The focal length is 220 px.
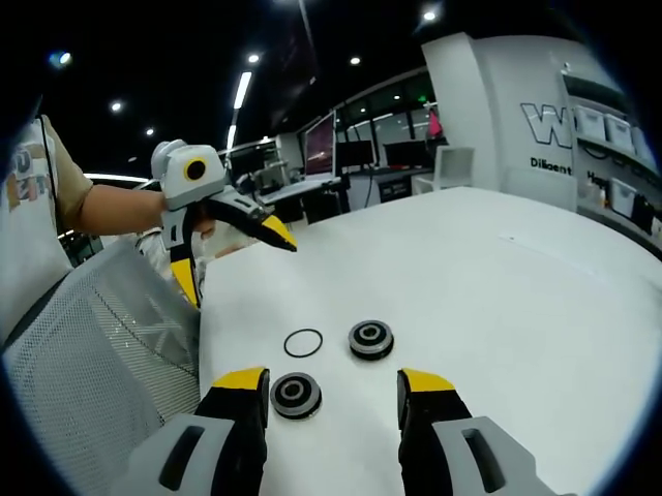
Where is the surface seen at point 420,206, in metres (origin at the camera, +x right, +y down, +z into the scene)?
(0.289, -0.189, 0.671)

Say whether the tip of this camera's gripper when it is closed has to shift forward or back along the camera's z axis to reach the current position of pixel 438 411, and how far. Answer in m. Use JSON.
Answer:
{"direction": "back", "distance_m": 0.067}

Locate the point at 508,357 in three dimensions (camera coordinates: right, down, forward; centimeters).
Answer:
(16.9, 9.1, 14.6)

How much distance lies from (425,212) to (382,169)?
1.823 meters

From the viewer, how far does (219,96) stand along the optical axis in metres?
2.247

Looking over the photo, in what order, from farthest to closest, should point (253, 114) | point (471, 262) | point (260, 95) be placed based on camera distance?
1. point (253, 114)
2. point (260, 95)
3. point (471, 262)

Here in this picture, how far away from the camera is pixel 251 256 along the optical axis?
49.6 cm

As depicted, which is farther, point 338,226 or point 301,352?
point 338,226

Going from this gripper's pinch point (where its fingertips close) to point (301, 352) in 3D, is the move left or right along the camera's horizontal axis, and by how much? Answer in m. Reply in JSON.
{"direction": "left", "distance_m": 0.038}

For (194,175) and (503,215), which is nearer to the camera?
(194,175)

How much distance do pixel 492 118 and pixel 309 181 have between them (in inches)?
79.21

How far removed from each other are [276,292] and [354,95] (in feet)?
14.033

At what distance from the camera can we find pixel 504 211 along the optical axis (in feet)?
1.730

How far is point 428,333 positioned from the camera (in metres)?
0.206

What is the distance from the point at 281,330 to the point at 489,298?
26.7 cm

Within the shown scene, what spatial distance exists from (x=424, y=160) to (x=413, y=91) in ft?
5.194

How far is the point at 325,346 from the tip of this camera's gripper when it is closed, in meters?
0.098

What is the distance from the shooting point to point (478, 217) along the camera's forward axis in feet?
1.635

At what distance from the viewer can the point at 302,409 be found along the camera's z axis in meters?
0.139

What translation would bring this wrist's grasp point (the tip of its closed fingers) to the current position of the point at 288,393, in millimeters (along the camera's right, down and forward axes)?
(-40, 43, 25)

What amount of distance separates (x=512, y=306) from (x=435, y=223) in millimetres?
337

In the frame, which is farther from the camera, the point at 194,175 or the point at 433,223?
the point at 433,223

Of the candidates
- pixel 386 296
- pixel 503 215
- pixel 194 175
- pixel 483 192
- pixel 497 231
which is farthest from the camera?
pixel 483 192

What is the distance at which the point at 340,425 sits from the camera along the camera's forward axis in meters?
0.136

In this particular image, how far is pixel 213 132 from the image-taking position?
329.7cm

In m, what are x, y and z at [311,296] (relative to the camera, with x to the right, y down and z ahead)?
(-0.031, 0.047, 0.308)

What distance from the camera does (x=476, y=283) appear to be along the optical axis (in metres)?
0.260
